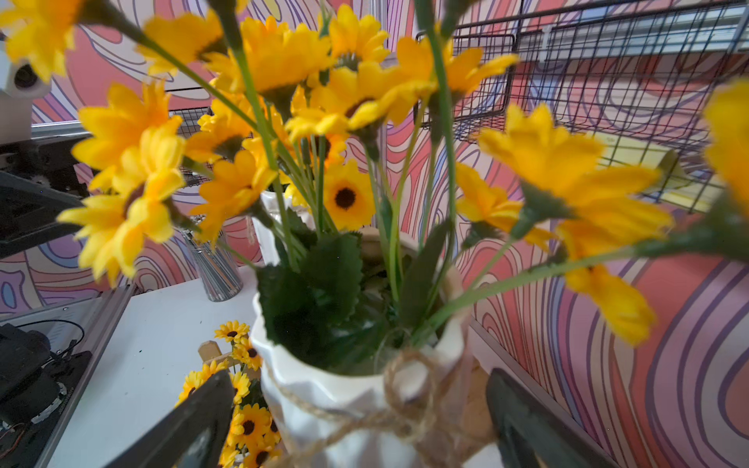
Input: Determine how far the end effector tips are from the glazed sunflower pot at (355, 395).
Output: 2.7 centimetres
